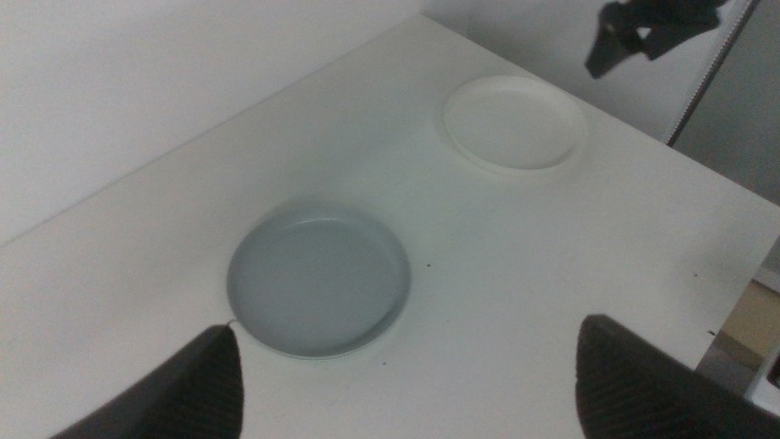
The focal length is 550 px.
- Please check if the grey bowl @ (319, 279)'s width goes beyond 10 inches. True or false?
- False
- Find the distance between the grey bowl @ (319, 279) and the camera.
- Around 59.1 centimeters
